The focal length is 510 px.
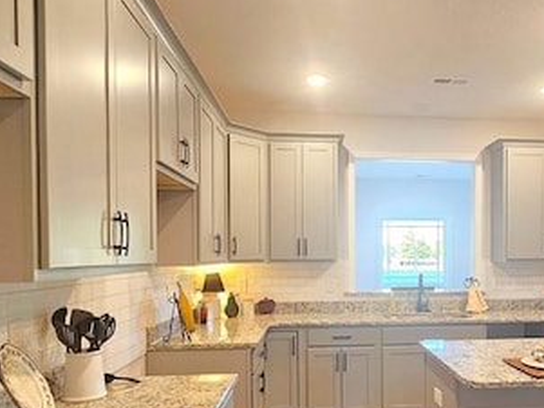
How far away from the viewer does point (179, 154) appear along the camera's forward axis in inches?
105

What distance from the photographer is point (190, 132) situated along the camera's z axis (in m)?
2.92

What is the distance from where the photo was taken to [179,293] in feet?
11.5

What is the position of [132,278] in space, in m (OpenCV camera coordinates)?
(-0.76, 0.44, 3.03)

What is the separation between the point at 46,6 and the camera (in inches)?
57.2

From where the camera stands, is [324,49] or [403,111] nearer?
[324,49]

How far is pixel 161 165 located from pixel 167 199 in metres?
0.79

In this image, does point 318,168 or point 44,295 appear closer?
point 44,295

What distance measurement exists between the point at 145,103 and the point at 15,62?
0.85m

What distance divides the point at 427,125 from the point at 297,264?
5.88ft

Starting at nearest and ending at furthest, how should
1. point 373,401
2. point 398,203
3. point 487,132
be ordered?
1. point 373,401
2. point 487,132
3. point 398,203

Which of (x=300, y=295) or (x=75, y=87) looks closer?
(x=75, y=87)

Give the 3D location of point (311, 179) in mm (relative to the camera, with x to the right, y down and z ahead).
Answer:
(366, -192, 4342)

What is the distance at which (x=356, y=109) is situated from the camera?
4.52 meters

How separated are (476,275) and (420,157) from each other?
1.25 meters

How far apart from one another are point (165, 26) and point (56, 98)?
1.16m

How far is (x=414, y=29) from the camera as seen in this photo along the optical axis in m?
2.89

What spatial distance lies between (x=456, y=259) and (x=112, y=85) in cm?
769

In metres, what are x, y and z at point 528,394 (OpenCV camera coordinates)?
(1.23, 0.91, 2.18)

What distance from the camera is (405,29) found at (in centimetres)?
290

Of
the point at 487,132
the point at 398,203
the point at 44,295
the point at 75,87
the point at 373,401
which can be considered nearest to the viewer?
the point at 75,87

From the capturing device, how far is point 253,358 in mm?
3237

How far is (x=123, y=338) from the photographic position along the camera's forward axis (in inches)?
111
